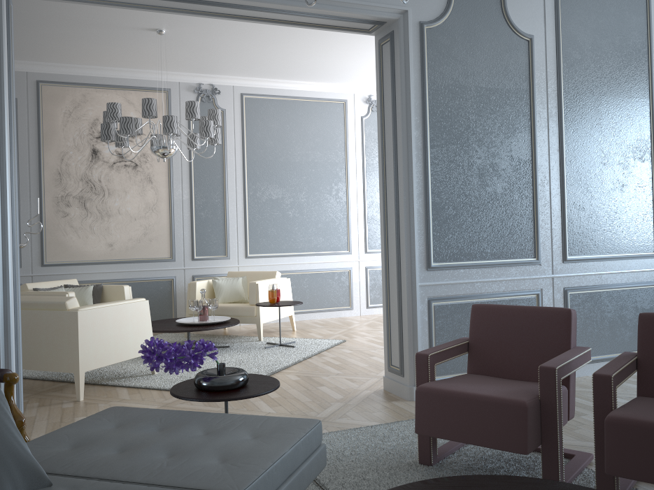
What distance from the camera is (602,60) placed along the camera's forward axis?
408 centimetres

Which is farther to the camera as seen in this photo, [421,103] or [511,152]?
[511,152]

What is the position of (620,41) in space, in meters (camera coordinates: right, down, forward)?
(1.98, -1.37, 4.14)

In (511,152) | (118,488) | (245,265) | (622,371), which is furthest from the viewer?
(245,265)

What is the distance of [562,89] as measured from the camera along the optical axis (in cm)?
395

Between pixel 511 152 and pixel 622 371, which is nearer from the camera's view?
pixel 622 371

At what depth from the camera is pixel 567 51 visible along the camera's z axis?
397 cm

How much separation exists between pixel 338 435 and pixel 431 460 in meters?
0.57

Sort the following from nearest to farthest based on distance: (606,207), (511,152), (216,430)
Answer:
(216,430) < (511,152) < (606,207)

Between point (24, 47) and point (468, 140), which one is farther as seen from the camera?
point (24, 47)

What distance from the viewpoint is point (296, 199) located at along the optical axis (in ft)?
23.4

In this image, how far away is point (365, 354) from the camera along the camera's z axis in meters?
5.01

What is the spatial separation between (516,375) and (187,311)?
406 centimetres

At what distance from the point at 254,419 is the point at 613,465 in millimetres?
1134

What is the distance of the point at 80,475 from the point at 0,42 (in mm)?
2087

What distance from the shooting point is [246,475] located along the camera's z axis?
1.53m

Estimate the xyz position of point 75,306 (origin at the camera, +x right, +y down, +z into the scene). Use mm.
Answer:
(-1583, 388, 3934)

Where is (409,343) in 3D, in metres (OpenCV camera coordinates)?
(0.47, 0.56, 3.55)

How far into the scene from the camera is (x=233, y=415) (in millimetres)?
2059

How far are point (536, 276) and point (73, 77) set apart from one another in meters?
4.92

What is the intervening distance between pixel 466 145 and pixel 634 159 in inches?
53.1

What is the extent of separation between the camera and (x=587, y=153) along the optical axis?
4029 mm

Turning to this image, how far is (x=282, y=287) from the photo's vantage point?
621cm
